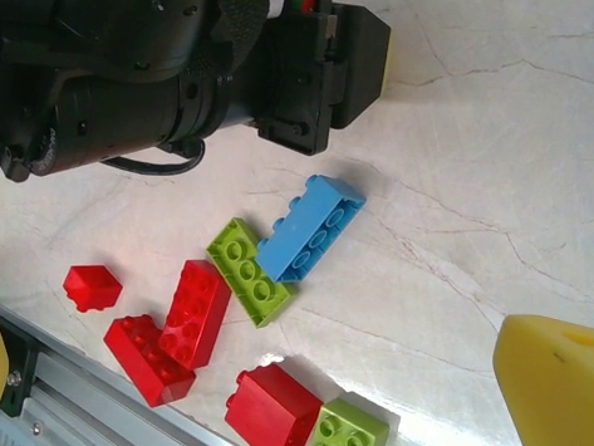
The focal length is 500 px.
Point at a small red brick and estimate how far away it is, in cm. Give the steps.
Pixel: (92, 288)
Edge pixels: (64, 288), (122, 288)
Span in the image = 122 - 64 = 58 px
Real span ≈ 4.4 cm
Distance from the camera = focal length * real span / span in the image = 500 * 4.4 / 58 = 37.9 cm
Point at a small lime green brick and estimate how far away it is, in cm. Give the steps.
Pixel: (347, 436)
Edge pixels: (315, 427), (388, 427)
Span in the image = 388 - 315 = 73 px
Real span ≈ 3.7 cm
Distance from the camera = focal length * real span / span in the image = 500 * 3.7 / 73 = 25.3 cm
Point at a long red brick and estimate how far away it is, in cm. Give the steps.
Pixel: (197, 313)
Edge pixels: (180, 363), (212, 264)
Span in the image = sqrt((212 - 180)^2 + (363 - 264)^2) = 104 px
Real span ≈ 6.6 cm
Distance from the camera = focal length * real span / span in the image = 500 * 6.6 / 104 = 31.7 cm
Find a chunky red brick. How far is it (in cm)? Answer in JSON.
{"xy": [274, 407], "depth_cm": 26.2}
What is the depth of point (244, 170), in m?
0.339
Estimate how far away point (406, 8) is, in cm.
28.8
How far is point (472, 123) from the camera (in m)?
0.256
